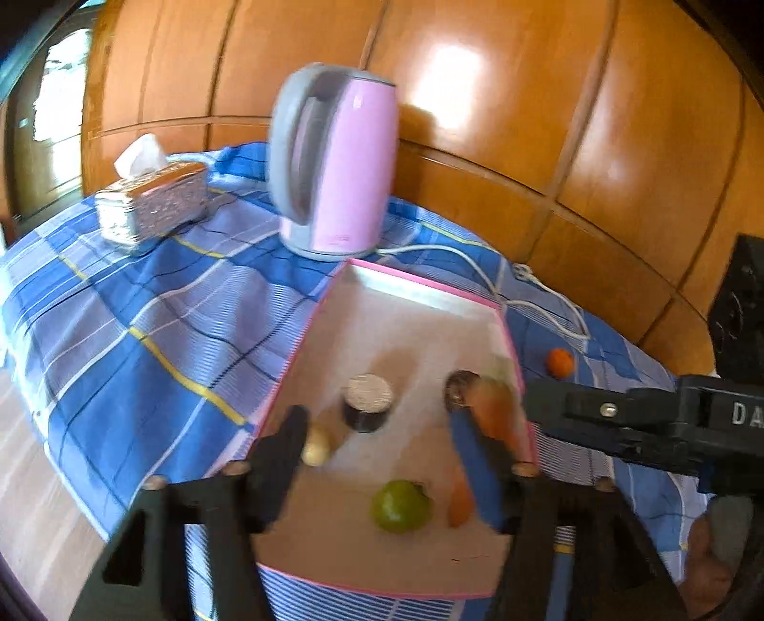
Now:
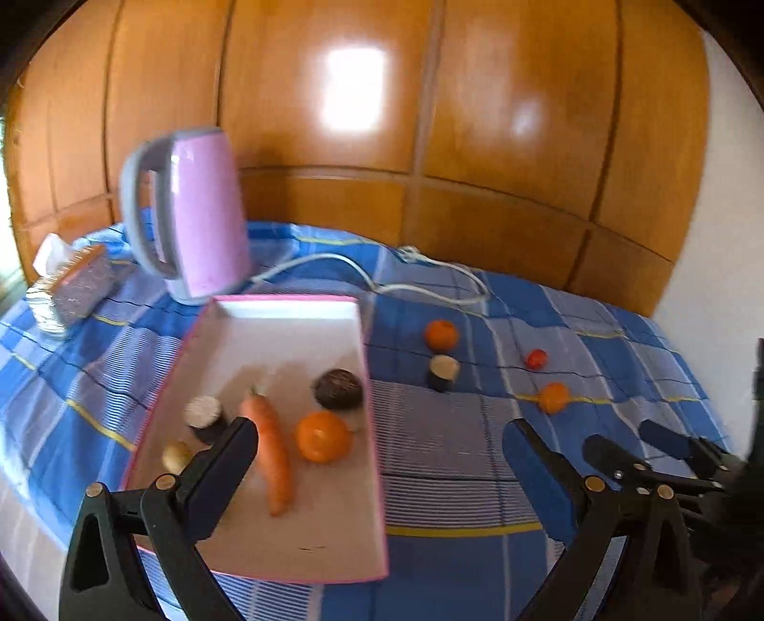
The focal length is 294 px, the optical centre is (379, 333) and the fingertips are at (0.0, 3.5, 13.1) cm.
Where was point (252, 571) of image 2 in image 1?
[401, 588]
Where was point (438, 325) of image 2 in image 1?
[563, 352]
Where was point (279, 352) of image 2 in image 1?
[412, 338]
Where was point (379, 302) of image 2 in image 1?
[508, 313]
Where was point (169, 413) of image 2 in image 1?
[300, 382]
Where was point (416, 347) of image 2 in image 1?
[539, 368]
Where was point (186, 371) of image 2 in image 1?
[319, 335]
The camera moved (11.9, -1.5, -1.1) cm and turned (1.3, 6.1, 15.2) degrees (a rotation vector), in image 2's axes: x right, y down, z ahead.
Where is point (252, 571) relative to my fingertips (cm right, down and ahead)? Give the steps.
In image 1: (401, 588)
Lens distortion: too large to triangulate
Estimated depth ≈ 13.1 cm
Right of the camera ≈ -8.3 cm
Down from the camera ≈ 15.5 cm
Offset = (right, down, depth) - fingertips = (-8.3, 15.5, 13.1) - (0.0, 3.5, 13.1) = (-8.3, 12.0, 0.0) cm
Would the fingertips close on that exact spot? no
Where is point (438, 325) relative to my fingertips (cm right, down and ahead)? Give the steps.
In image 1: (563, 352)
Lens distortion: too large to triangulate
Estimated depth ≈ 33.7 cm
Right of the camera = (x - centre x) × depth / focal length = (438 - 379) × 33.7 / 294 = 6.8 cm
Down from the camera = (y - centre y) × depth / focal length = (325 - 333) × 33.7 / 294 = -0.9 cm
Offset = (right, down, depth) - fingertips = (6.8, -0.9, 33.7) - (0.0, 3.5, 13.1) = (6.8, -4.4, 20.6) cm
Would the fingertips close on that exact spot? no
